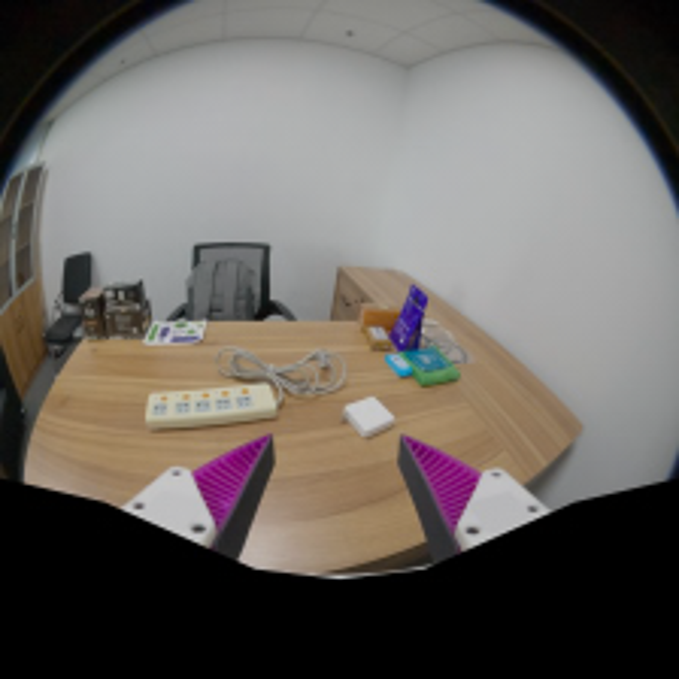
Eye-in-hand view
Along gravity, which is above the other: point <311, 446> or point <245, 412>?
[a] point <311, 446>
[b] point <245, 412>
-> b
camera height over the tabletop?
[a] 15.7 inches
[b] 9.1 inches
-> a
